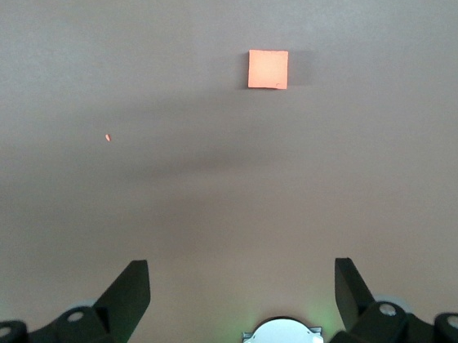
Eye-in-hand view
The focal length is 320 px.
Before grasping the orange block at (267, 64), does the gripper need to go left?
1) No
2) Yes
1)
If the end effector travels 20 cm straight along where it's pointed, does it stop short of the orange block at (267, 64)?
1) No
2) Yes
2)
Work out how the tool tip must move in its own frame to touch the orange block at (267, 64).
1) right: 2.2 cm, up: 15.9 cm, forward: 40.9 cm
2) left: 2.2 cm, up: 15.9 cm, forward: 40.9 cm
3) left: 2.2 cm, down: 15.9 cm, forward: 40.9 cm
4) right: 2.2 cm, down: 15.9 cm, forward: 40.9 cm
1)
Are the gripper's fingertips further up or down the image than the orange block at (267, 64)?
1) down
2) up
1)
